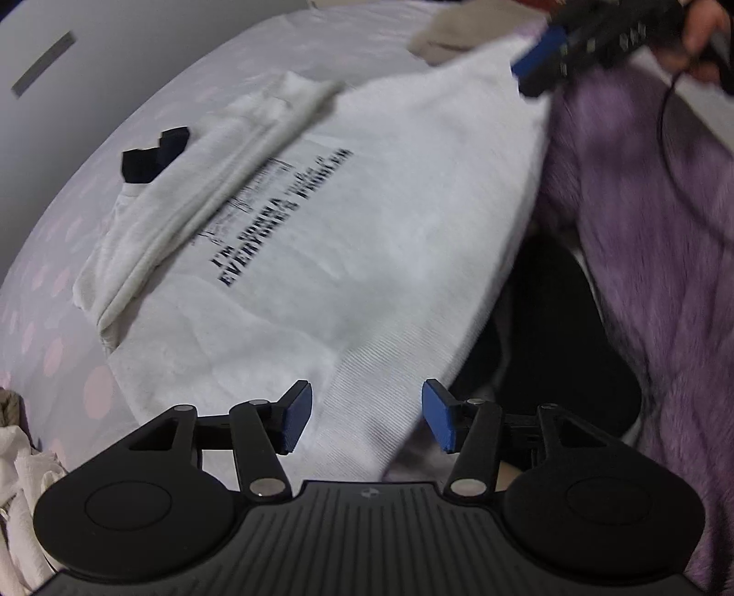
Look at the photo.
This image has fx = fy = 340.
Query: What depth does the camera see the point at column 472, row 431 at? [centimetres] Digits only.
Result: 8.6
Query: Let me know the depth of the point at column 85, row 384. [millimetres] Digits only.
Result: 324
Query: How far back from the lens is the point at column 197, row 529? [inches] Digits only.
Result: 1.8
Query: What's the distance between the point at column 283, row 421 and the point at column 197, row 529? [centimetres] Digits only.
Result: 5.8
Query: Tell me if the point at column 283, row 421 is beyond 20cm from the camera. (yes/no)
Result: no
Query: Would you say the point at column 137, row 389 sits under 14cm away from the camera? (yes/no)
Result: no
